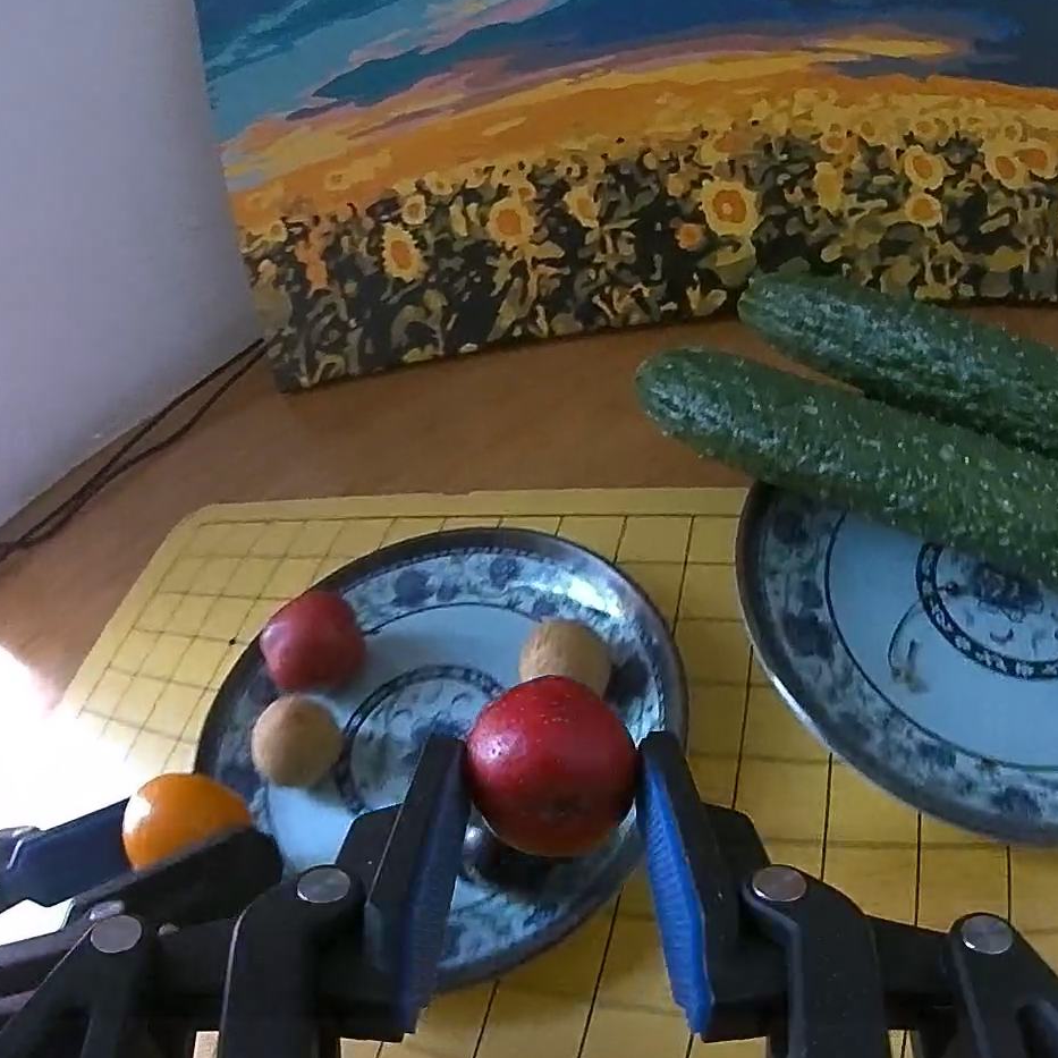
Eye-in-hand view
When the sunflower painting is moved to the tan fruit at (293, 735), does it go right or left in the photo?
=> left
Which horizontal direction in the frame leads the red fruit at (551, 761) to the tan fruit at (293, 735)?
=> left
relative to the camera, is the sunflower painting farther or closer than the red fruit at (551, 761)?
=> farther
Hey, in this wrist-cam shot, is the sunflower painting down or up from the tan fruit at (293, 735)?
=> up
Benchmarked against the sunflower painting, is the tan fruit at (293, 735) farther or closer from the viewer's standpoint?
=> closer
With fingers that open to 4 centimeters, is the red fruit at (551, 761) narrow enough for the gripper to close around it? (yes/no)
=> yes
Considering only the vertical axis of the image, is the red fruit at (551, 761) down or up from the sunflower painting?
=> down
